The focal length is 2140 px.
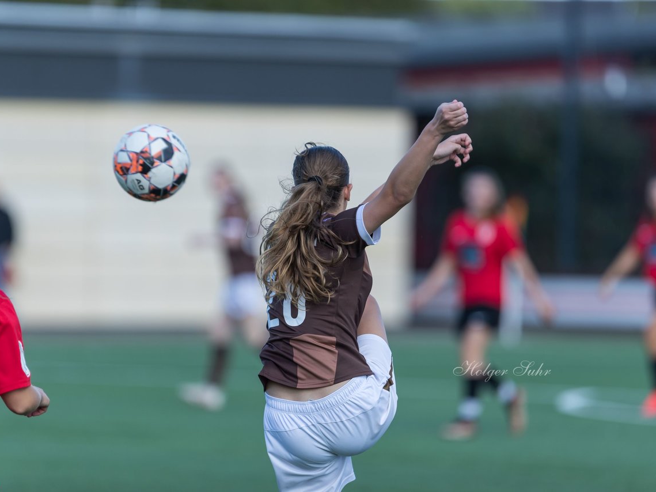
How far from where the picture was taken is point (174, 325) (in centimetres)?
4152

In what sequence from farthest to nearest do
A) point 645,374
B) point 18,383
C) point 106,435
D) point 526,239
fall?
point 526,239
point 645,374
point 106,435
point 18,383

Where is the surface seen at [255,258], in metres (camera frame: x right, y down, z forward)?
(-0.76, 0.13, 22.37)

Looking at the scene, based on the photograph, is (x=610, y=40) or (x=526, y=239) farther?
(x=610, y=40)

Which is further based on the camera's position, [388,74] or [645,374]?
[388,74]

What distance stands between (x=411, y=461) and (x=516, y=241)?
391cm

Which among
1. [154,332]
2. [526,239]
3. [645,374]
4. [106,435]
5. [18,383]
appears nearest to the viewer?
[18,383]

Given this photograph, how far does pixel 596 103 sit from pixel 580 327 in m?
22.6

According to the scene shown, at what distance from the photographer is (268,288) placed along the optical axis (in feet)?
29.2

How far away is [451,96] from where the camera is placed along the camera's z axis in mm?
65145

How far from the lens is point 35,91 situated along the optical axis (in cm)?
4066

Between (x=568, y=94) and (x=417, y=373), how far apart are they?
20795 mm

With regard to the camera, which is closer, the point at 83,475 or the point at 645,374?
the point at 83,475

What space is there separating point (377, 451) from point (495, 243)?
301 centimetres

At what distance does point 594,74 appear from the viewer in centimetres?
6980

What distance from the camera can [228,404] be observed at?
71.3 ft

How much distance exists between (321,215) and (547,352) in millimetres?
23698

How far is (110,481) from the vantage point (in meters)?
14.3

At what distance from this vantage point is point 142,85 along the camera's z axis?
41544 mm

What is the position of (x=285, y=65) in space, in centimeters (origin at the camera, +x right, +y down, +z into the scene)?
(-83, -357, 4246)

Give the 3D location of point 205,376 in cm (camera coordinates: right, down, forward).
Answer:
(-149, 158, 2596)

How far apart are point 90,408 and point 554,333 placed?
18.8m

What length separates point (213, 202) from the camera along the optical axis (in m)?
42.3
